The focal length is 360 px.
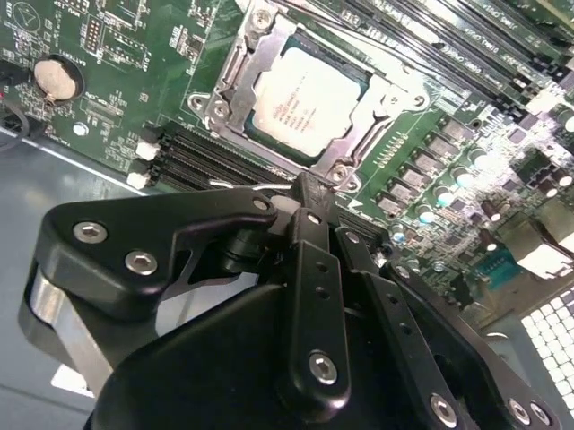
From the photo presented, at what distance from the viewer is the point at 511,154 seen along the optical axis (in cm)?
18.4

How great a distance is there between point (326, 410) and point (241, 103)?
0.146 m

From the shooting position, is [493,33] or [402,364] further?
[493,33]

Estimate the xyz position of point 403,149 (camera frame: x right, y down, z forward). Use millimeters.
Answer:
(62, -34, 188)

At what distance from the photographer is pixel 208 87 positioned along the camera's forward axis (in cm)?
17.7

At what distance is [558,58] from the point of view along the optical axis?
147mm

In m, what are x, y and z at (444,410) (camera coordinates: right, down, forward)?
(0.030, 0.037, 0.066)

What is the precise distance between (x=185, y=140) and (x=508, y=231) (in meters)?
0.191

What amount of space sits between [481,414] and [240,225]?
0.077 meters

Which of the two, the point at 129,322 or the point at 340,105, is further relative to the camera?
the point at 340,105

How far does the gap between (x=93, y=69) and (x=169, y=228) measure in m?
0.137

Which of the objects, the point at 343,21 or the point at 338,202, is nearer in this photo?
the point at 343,21

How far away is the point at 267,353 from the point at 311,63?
0.131 meters

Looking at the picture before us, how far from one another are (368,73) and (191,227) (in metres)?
0.117

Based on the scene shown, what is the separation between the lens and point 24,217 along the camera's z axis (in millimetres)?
164

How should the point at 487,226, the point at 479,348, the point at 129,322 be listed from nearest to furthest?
the point at 129,322, the point at 479,348, the point at 487,226

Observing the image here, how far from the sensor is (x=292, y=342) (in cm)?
6.8

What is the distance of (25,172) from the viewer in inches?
7.13

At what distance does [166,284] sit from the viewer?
73 mm

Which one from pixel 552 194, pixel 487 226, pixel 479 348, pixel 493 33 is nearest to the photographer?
pixel 479 348

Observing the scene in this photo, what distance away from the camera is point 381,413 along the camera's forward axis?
0.069 meters

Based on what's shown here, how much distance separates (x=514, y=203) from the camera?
0.201 m

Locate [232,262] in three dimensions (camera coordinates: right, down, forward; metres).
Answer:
(-0.017, 0.016, 0.112)
